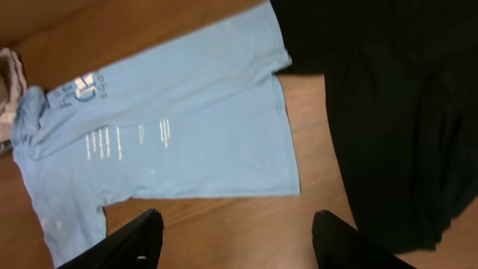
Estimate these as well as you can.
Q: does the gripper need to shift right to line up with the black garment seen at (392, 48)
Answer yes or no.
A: Yes.
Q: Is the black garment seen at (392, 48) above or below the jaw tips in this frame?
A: Above.
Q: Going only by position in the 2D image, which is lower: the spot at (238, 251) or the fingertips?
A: The spot at (238, 251).
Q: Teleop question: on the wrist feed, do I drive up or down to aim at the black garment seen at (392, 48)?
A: Up.
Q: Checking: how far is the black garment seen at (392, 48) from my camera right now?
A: 16 inches.
